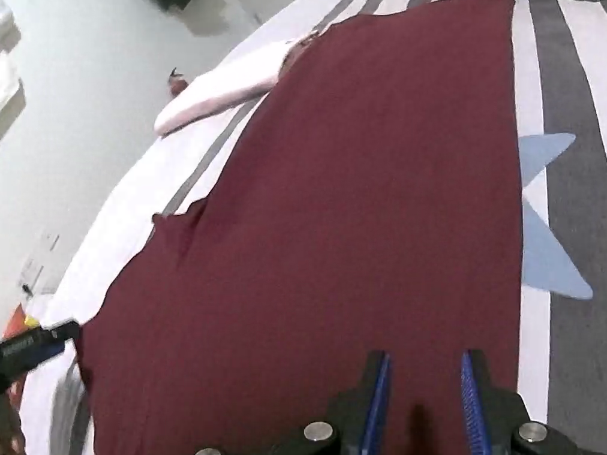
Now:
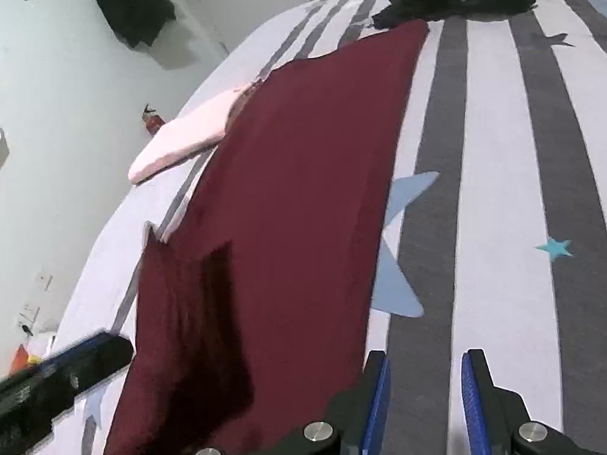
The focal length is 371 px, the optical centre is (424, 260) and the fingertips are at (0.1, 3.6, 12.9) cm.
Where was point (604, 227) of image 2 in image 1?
out of view
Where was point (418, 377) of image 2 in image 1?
[594, 369]
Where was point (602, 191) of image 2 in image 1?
out of view
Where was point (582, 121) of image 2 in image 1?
out of view
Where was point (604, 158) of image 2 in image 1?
out of view
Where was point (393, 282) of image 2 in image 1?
[548, 253]
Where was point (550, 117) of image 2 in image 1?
out of view
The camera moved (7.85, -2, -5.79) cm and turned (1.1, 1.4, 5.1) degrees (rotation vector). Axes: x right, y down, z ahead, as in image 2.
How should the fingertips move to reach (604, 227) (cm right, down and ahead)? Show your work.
Same point in image 1: out of view, so can't triangulate
Depth ≈ 21.8 cm
Right of the camera ≈ 11.6 cm
Down from the camera ≈ -2.1 cm
From the fingertips = (right, down, depth) − fingertips = (11.6, -2.1, 21.8) − (0.1, 3.6, 12.9) = (11.5, -5.7, 8.9) cm
Between the fingers? no
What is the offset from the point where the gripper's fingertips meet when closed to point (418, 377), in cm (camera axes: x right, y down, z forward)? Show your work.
Same point in image 1: (594, 369)
Lens distortion: too large to triangulate
Depth ≈ 20.2 cm
Right of the camera ≈ -0.3 cm
Down from the camera ≈ 6.6 cm
From the fingertips = (right, down, depth) − fingertips = (-0.3, 6.6, 20.2) − (0.1, 3.6, 12.9) = (-0.4, 3.0, 7.3) cm
Between the fingers? no
